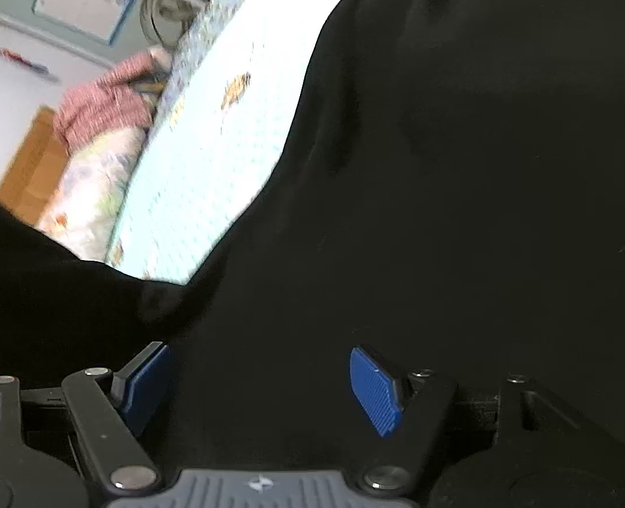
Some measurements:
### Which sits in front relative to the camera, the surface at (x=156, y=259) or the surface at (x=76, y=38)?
the surface at (x=156, y=259)

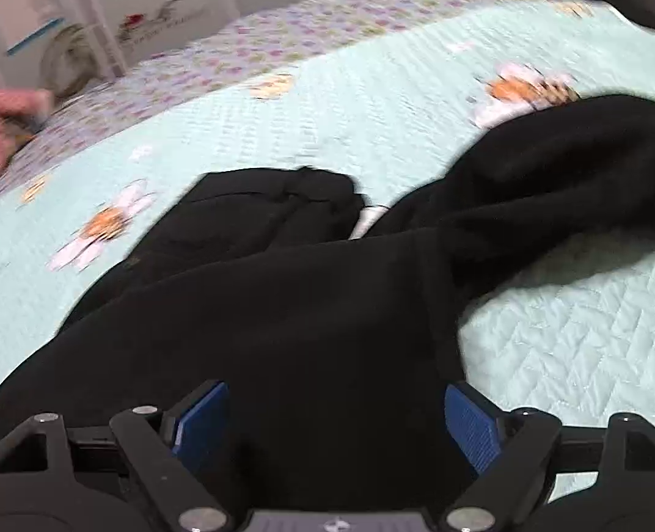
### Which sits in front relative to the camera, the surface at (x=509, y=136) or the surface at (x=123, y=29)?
the surface at (x=509, y=136)

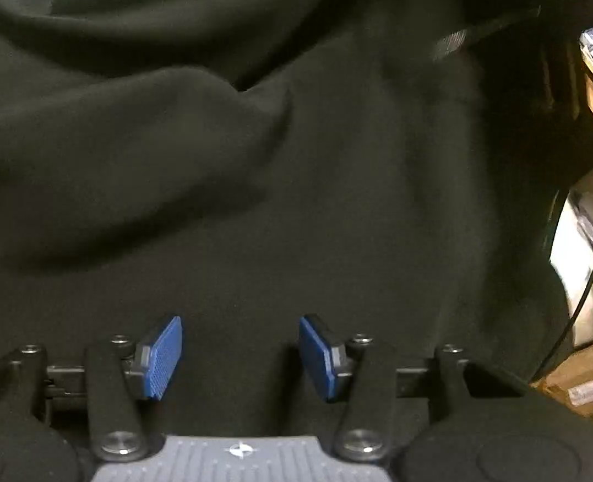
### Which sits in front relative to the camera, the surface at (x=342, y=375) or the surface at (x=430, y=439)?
the surface at (x=430, y=439)

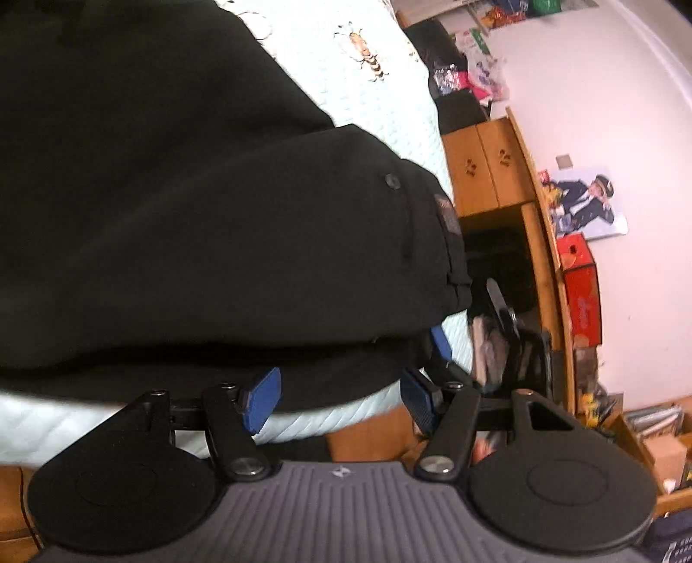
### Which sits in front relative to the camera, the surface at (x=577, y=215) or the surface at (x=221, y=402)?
the surface at (x=221, y=402)

